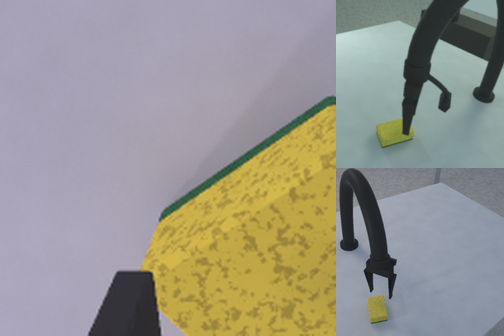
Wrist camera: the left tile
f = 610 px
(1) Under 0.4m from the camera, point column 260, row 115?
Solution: Yes.
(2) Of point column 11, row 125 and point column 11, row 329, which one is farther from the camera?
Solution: Point column 11, row 329.
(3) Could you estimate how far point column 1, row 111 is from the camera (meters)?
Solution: Around 0.180m.
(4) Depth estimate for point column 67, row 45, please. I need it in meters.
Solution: Around 0.167m.
